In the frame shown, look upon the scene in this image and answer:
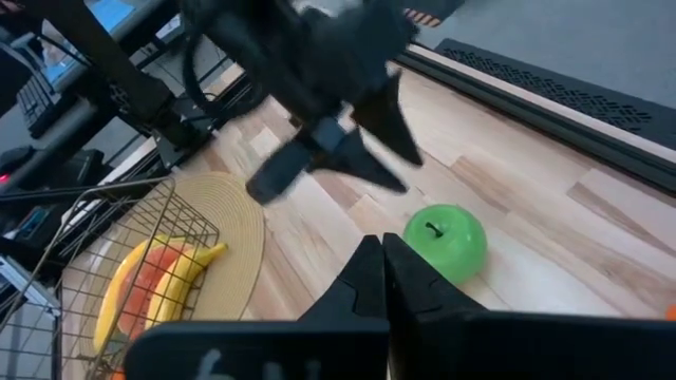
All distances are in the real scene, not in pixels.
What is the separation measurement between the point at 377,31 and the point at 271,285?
13.64 inches

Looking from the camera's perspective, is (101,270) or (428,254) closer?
(428,254)

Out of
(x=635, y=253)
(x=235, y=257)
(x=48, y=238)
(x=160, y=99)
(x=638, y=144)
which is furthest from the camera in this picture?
(x=48, y=238)

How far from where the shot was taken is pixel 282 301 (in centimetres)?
42.7

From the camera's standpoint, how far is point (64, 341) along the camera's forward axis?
22.15 inches

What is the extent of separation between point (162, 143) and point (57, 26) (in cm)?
33.2

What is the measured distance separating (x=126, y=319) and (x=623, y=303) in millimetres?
573

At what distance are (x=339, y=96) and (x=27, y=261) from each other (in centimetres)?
73.1

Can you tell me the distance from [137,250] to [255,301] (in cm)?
23.4

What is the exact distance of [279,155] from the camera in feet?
0.699

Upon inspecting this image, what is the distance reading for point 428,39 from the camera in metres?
1.925

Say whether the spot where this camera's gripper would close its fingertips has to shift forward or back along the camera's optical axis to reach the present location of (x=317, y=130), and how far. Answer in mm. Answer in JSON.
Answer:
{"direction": "forward", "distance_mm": 123}

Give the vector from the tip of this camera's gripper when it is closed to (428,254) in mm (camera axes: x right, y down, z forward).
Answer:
(68, 39, 201)

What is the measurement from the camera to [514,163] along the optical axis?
38.8 centimetres

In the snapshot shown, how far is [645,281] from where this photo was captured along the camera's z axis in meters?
0.285

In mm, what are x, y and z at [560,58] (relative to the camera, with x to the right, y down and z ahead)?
(958, -586, 1487)

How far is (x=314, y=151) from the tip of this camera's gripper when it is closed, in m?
0.136

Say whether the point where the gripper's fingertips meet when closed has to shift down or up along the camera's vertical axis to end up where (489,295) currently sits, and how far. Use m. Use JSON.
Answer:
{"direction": "down", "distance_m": 0.082}

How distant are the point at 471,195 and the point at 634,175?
0.151m

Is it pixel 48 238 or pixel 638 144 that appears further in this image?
pixel 48 238

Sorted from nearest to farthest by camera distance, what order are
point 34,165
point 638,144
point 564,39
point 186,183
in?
point 638,144 < point 186,183 < point 34,165 < point 564,39

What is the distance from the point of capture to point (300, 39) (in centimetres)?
22.2

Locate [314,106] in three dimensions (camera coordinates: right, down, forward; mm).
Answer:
(-19, -59, 234)

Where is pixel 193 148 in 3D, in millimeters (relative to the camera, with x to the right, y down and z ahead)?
(-297, -87, 683)

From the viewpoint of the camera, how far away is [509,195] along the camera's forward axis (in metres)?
0.372

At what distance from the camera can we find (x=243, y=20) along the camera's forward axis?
215mm

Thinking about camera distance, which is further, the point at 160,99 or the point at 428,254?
the point at 160,99
